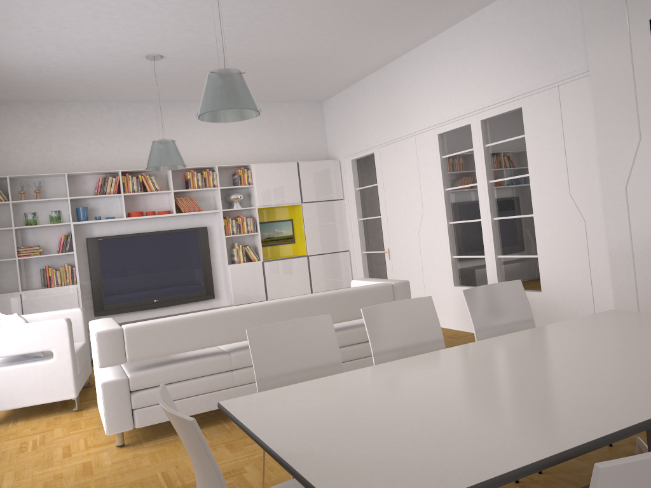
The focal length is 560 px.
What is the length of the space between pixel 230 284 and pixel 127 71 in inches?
127

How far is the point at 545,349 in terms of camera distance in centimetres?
260

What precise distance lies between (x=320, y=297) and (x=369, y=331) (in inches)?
62.7

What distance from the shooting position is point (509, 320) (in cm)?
349

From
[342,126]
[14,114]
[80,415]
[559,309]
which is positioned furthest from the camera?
[342,126]

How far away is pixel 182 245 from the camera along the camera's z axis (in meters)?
8.15

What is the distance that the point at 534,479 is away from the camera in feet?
9.41

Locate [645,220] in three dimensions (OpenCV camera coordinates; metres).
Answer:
(2.46, -0.09, 4.33)

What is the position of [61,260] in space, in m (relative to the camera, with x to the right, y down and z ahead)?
(-3.52, 0.38, 7.54)

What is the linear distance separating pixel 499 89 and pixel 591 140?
1.25m

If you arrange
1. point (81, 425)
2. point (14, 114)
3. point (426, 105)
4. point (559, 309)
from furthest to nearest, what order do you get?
1. point (14, 114)
2. point (426, 105)
3. point (559, 309)
4. point (81, 425)

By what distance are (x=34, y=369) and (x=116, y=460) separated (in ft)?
5.46

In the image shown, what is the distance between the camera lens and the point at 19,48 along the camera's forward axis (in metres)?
5.61

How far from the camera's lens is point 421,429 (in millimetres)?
1772

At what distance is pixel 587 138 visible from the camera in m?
4.92

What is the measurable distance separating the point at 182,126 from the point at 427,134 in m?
3.70

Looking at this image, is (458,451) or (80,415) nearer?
(458,451)

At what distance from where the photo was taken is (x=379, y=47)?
269 inches

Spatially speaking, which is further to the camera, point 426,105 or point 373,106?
point 373,106

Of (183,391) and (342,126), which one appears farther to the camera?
(342,126)

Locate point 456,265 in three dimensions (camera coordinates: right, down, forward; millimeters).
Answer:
(1571, 406, 6778)

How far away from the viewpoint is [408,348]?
316 cm

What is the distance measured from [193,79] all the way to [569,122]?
15.2 ft
